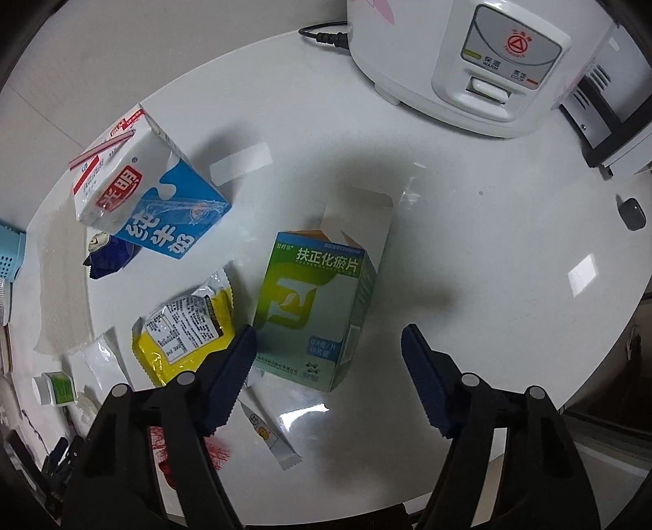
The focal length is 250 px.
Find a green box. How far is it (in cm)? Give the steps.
Position in the image: (313, 314)
Opposite edges: (290, 380), (331, 241)
Size in pixels = √((331 - 290)² + (380 - 241)²) = 145 px
Physical size ≈ 7.2 cm
Depth = focal length × physical size / size in pixels = 250 × 7.2 / 145 = 12.4 cm
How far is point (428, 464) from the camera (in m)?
0.14
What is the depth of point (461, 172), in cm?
18.1
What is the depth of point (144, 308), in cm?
17.5
